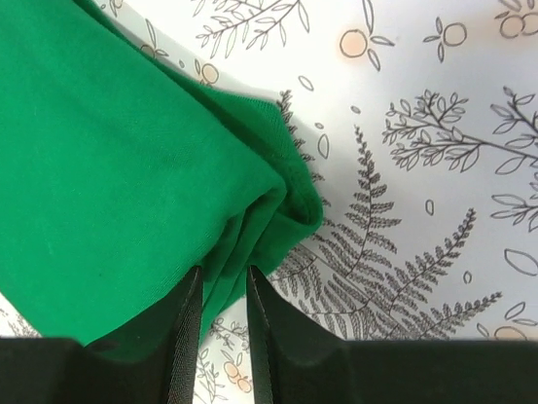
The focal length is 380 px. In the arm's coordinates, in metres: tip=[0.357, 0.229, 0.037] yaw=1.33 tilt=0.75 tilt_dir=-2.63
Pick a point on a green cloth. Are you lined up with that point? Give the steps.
Green cloth: pixel (89, 173)
Going straight down, the gripper lands at: (224, 273)
Gap right in the image ≈ -0.074 m
Gap up in the image ≈ 0.031 m
Image right, in the arm's axes = (cos(yaw), sin(yaw)) = (cos(1.33), sin(1.33)) = (0.238, 0.971)
Image up, in the arm's axes = (-sin(yaw), cos(yaw)) = (-0.971, 0.238)
Move = gap right * image right + gap up * image up = -0.074 * (0.238, 0.971) + 0.031 * (-0.971, 0.238) = (-0.048, -0.064) m
New position = tip + move = (0.357, 0.229) + (-0.048, -0.064) = (0.309, 0.165) m
Distance to move = sqrt((-0.048)^2 + (-0.064)^2) = 0.080 m
Lined up (within 0.02 m)? 0.080 >= 0.02, so no
